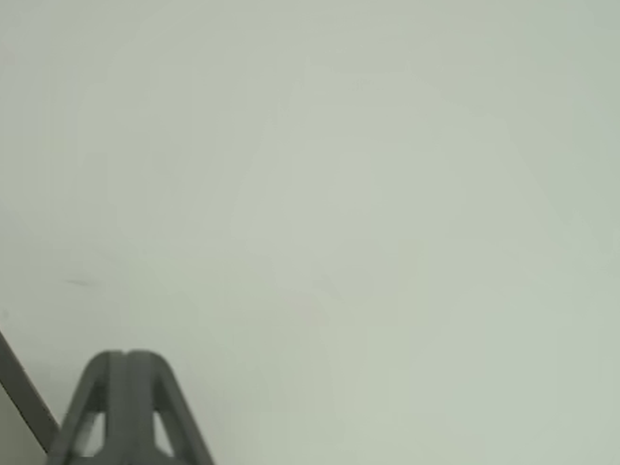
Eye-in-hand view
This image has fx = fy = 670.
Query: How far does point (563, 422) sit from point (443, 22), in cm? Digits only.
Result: 37.5
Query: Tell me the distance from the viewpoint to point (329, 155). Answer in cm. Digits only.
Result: 53.5
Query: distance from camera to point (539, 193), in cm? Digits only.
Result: 54.1
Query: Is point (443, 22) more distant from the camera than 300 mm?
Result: Yep
